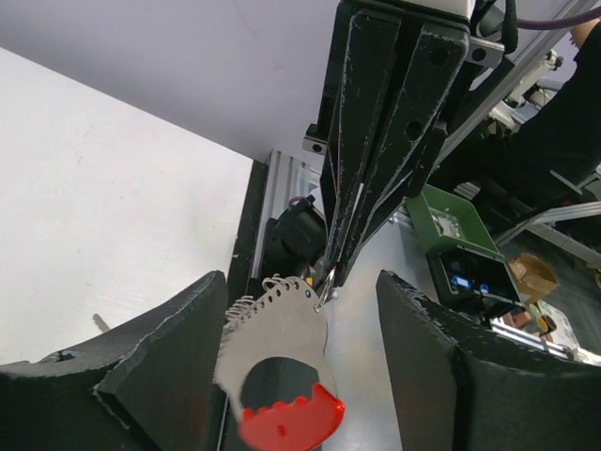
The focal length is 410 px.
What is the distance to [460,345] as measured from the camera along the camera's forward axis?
0.258ft

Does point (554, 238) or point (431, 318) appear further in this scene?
point (554, 238)

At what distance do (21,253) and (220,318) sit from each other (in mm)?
465

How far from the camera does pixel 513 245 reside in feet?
9.693

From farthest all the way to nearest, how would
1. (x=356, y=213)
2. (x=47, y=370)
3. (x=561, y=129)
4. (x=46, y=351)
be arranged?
1. (x=561, y=129)
2. (x=46, y=351)
3. (x=356, y=213)
4. (x=47, y=370)

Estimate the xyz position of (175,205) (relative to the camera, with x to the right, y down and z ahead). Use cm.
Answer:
(-19.7, -3.2, 64.6)

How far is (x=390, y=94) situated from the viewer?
19.3cm

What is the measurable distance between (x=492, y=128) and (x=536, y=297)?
3.739ft

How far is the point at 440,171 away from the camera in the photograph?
2.239 meters

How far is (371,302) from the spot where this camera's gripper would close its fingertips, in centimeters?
59.6

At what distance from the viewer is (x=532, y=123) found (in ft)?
5.533

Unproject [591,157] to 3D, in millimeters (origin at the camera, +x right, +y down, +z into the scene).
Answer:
(1143, -268, 1567)

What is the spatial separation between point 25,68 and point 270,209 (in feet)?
1.532

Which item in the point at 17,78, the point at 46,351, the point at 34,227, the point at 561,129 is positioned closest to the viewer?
the point at 46,351

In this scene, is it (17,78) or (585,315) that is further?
(585,315)

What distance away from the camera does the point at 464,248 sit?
864mm

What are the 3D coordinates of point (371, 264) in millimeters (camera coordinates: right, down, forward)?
(137, 75, 784)

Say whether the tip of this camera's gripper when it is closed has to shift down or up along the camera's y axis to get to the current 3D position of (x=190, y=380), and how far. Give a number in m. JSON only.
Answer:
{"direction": "down", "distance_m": 0.018}

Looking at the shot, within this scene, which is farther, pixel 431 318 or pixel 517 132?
pixel 517 132

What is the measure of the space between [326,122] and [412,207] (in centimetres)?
74.7

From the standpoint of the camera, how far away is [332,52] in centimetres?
20.3

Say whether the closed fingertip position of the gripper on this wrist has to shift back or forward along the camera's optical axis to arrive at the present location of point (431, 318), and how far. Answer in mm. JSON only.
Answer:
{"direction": "back", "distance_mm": 53}

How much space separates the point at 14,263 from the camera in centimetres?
47.4

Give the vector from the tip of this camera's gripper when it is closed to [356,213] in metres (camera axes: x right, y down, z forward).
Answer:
(0.026, -0.026, 0.049)

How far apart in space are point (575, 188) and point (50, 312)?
1.873m

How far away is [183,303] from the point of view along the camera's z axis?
10.8cm

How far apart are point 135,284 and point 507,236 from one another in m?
2.784
